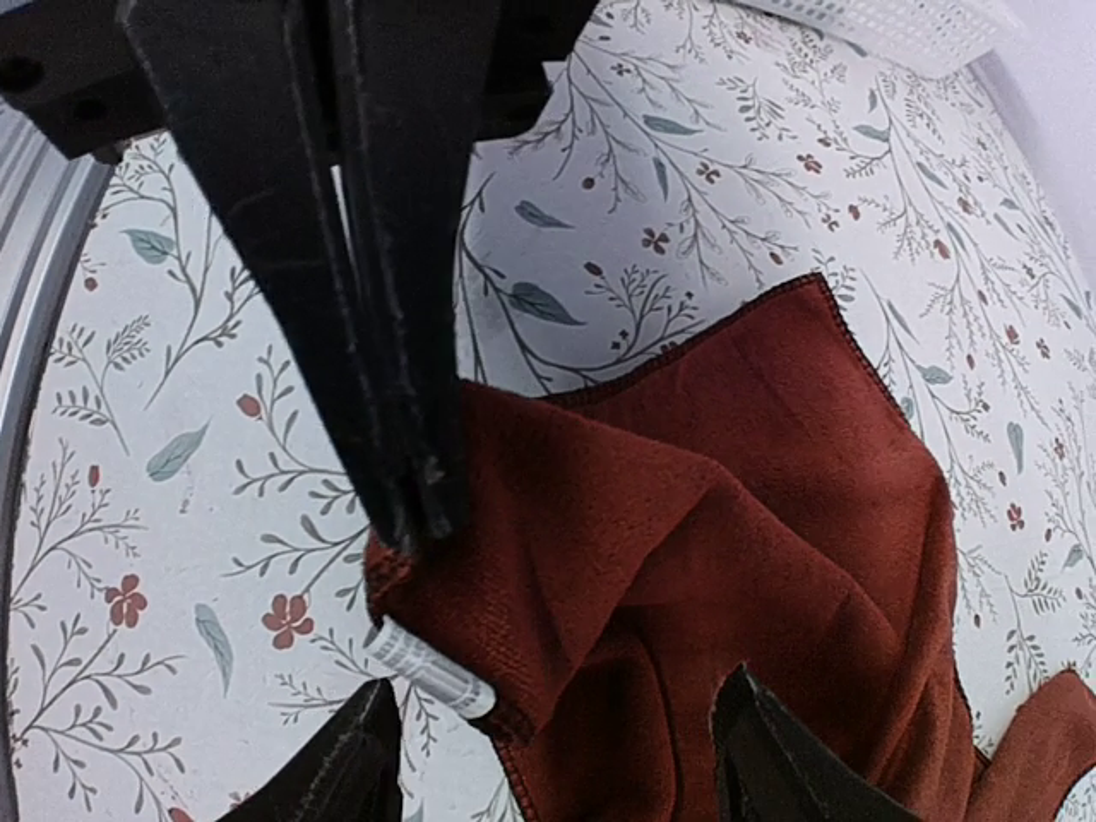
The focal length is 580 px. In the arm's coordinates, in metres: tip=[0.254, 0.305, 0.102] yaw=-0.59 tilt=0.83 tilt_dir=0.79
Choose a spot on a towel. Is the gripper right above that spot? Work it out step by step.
Towel: pixel (610, 586)
Going straight down, the gripper lands at: (552, 702)
Offset right in the picture ~ 0.016 m
Offset up in the picture ~ 0.023 m
Picture right, in the arm's axes = (cos(yaw), sin(yaw)) = (cos(-0.59), sin(-0.59)) = (0.831, -0.556)
Picture up, in the arm's axes = (-sin(yaw), cos(yaw)) = (0.556, 0.831)
Move = offset right * picture right + offset up * picture up = 0.016 * (0.831, -0.556) + 0.023 * (0.556, 0.831) = (0.026, 0.010) m
Goal = tip + move = (0.254, 0.305) + (0.026, 0.010) = (0.280, 0.315) m
Length of the move = sqrt(0.026**2 + 0.010**2) = 0.028 m
Lined up (within 0.02 m)? 0.028 >= 0.02, so no
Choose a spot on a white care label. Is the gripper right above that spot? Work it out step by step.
White care label: pixel (398, 649)
Going straight down, the gripper lands at: (552, 702)
Offset right in the picture ~ -0.027 m
Offset up in the picture ~ 0.010 m
Picture right, in the arm's axes = (cos(yaw), sin(yaw)) = (cos(-0.59), sin(-0.59)) = (0.831, -0.556)
Picture up, in the arm's axes = (-sin(yaw), cos(yaw)) = (0.556, 0.831)
Move = offset right * picture right + offset up * picture up = -0.027 * (0.831, -0.556) + 0.010 * (0.556, 0.831) = (-0.017, 0.023) m
Goal = tip + move = (0.254, 0.305) + (-0.017, 0.023) = (0.237, 0.328) m
Length of the move = sqrt((-0.017)**2 + 0.023**2) = 0.029 m
Lined up (within 0.02 m)? 0.029 >= 0.02, so no
